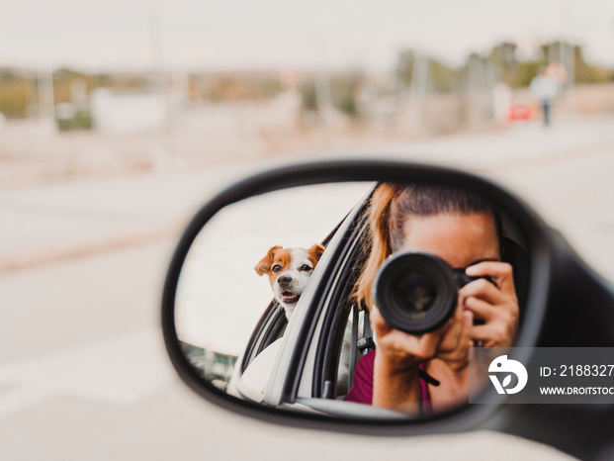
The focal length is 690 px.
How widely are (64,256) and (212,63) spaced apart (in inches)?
397

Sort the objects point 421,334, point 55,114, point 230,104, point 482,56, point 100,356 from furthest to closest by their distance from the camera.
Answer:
point 482,56 > point 230,104 > point 55,114 > point 100,356 > point 421,334

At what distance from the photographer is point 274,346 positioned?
1386 millimetres

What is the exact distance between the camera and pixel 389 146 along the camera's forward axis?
18936 millimetres

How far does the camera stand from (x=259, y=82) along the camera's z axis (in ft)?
61.4

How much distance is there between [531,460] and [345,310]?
2073mm

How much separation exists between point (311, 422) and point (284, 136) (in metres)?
17.2

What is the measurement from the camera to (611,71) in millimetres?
22203

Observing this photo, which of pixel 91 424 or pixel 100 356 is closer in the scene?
pixel 91 424

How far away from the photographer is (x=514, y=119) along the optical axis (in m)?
26.2

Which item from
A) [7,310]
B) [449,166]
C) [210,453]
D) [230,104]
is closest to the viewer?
[449,166]

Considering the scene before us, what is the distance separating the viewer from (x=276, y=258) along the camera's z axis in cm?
119

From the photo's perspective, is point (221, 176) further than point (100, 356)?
Yes

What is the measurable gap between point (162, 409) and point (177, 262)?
229 cm

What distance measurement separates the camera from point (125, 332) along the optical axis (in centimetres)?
488

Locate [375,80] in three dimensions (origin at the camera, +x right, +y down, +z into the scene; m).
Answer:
(1.99, -4.37, 20.00)

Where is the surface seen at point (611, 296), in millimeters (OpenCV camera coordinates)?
(451, 97, 1014)

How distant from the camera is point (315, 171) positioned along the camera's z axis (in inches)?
52.2

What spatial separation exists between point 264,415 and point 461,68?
835 inches

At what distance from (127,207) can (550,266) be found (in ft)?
31.4

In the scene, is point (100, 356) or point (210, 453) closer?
point (210, 453)

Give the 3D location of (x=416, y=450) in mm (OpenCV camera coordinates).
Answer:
(489, 980, 3055)

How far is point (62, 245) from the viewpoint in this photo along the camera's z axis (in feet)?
24.5
